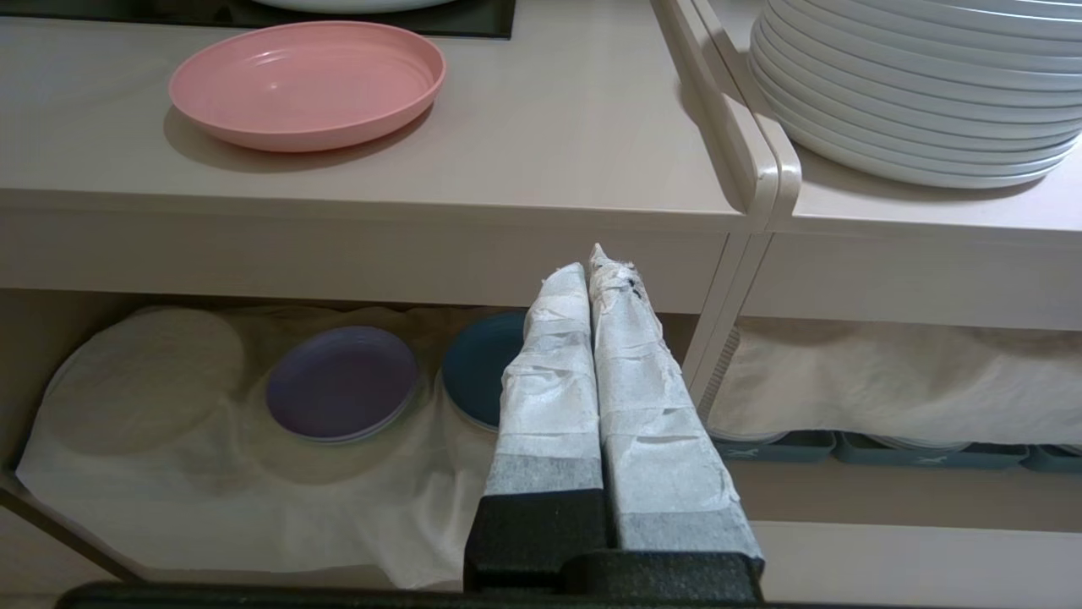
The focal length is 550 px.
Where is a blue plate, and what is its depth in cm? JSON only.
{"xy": [486, 345], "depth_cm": 77.6}
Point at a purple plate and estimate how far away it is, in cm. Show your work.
Pixel: (343, 379)
Opposite edges: (269, 409), (415, 361)
Apparent size = sqrt((415 - 269)^2 + (409 - 361)^2) = 154 px
True size: about 19.2 cm
Distance from the camera = focal length * true size / apparent size = 550 * 19.2 / 154 = 68.6 cm
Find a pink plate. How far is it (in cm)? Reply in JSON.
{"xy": [298, 87], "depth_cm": 43.5}
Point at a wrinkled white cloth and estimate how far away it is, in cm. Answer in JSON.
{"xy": [163, 462], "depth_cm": 67.1}
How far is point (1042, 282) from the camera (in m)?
0.39
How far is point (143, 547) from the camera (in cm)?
80.3
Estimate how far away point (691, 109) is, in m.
0.44
